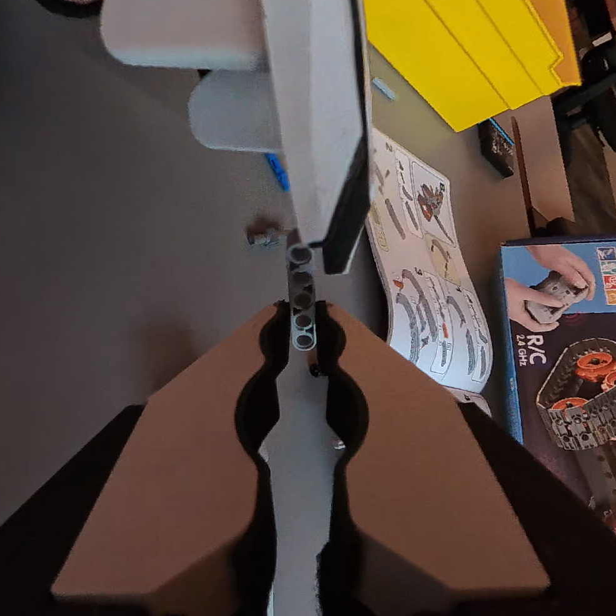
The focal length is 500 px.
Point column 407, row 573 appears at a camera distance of 6.3 cm.
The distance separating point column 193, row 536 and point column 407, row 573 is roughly 3.0 cm.
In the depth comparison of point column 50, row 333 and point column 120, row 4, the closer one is point column 120, row 4.
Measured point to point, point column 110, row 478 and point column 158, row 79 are 20.9 cm apart.
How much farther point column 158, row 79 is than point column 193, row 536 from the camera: 17.1 cm.
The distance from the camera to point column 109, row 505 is 7.3 cm.
